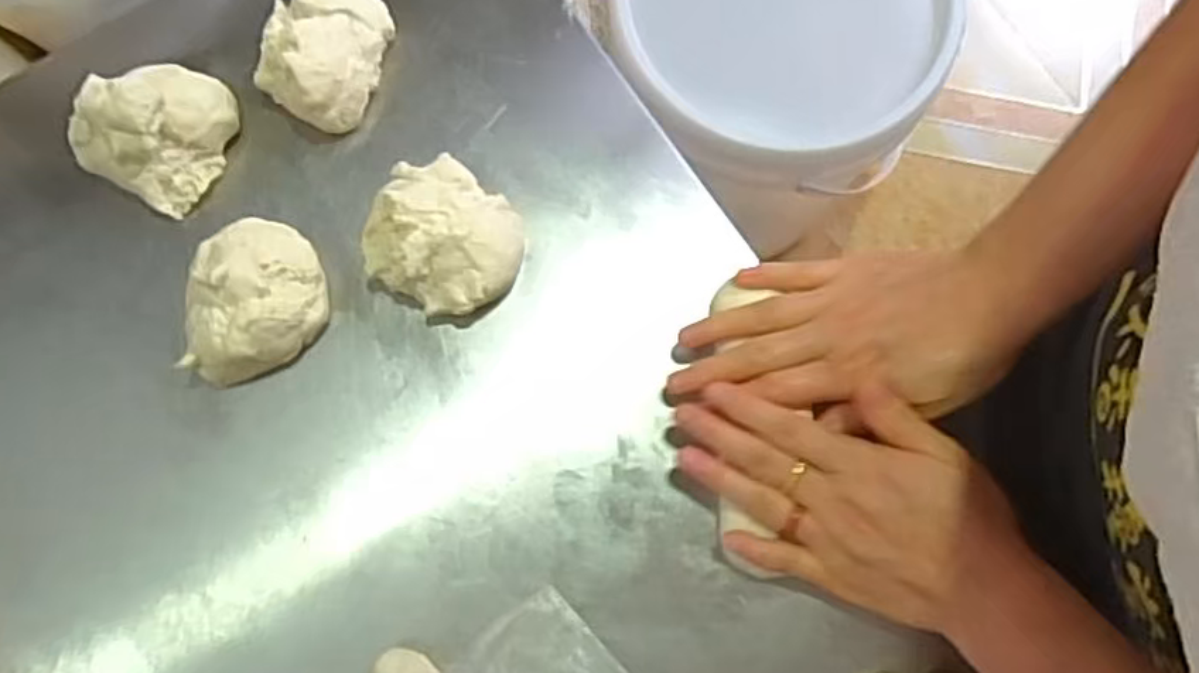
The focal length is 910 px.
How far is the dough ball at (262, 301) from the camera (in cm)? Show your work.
Edge pixels: (252, 217), (252, 380)
Actual span ≈ 8.5 cm
Apparent span = 380 − 217 = 163 px
Distance from the camera = focal length × actual span / apparent span = 910 × 8.5 / 163 = 47.5 cm
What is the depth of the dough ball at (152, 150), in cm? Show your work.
Edge pixels: (79, 86), (224, 170)
Actual span ≈ 9.0 cm
Apparent span = √((224 − 79)² + (170 − 86)²) = 168 px
Distance from the camera = focal length × actual span / apparent span = 910 × 9.0 / 168 = 48.8 cm
